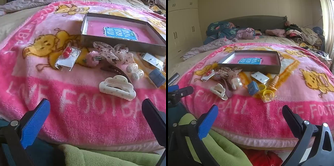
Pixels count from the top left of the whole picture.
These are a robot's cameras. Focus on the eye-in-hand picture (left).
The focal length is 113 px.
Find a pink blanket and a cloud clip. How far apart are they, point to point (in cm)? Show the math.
Pink blanket: at (77, 110), depth ≈ 20.2 cm
Cloud clip: at (117, 87), depth ≈ 22.0 cm
Gap across the image ≈ 8.9 cm
Depth gap = 22.0 - 20.2 = 1.8 cm
Total distance = √(gap across the image² + depth gap²) = √(8.9² + 1.8²) = 9.1 cm
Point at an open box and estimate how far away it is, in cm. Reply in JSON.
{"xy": [124, 35], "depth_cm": 40.0}
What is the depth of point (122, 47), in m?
0.31
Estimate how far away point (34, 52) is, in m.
0.27
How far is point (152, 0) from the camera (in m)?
1.36
